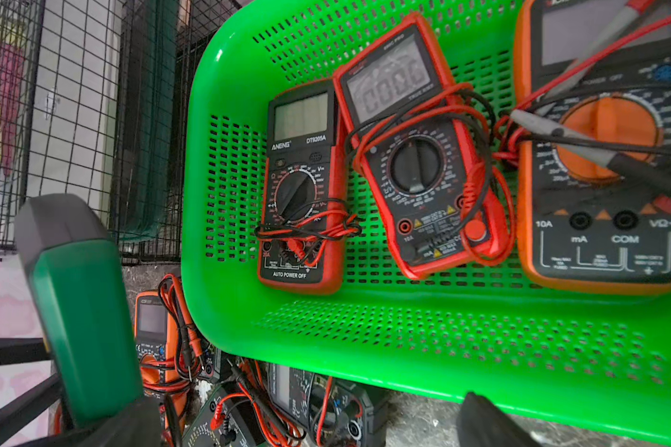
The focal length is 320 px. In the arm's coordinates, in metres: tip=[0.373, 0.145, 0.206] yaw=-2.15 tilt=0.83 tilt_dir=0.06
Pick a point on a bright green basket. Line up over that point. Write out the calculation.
Bright green basket: at (639, 368)
Spot straight below the gripper: (405, 360)
Offset right in the picture ≈ 0.098 m
Offset up in the picture ≈ 0.004 m
Picture right, in the arm's axes = (cos(yaw), sin(yaw)) = (cos(-2.15), sin(-2.15)) = (-0.547, -0.837)
Picture up, in the arm's axes = (-sin(yaw), cos(yaw)) = (0.837, -0.547)
Move = offset right × picture right + offset up × picture up = 0.098 × (-0.547, -0.837) + 0.004 × (0.837, -0.547) = (-0.050, -0.084) m
New position = tip + move = (0.373, 0.145) + (-0.050, -0.084) = (0.323, 0.061) m
Distance to move = √((-0.050)² + (-0.084)²) = 0.098 m
Lined up to begin with (within 0.02 m)? 0.098 ≥ 0.02, so no
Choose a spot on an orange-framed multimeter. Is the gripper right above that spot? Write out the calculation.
Orange-framed multimeter: at (306, 132)
Spot straight below the gripper: (405, 360)
Offset right in the picture ≈ -0.098 m
Offset up in the picture ≈ 0.171 m
Picture right, in the arm's axes = (cos(yaw), sin(yaw)) = (cos(-2.15), sin(-2.15)) = (-0.547, -0.837)
Picture up, in the arm's axes = (-sin(yaw), cos(yaw)) = (0.837, -0.547)
Move = offset right × picture right + offset up × picture up = -0.098 × (-0.547, -0.837) + 0.171 × (0.837, -0.547) = (0.197, -0.012) m
New position = tip + move = (0.373, 0.145) + (0.197, -0.012) = (0.570, 0.133) m
Distance to move = √(0.197² + (-0.012)²) = 0.197 m
Lined up (within 0.02 m)? 0.197 ≥ 0.02, so no
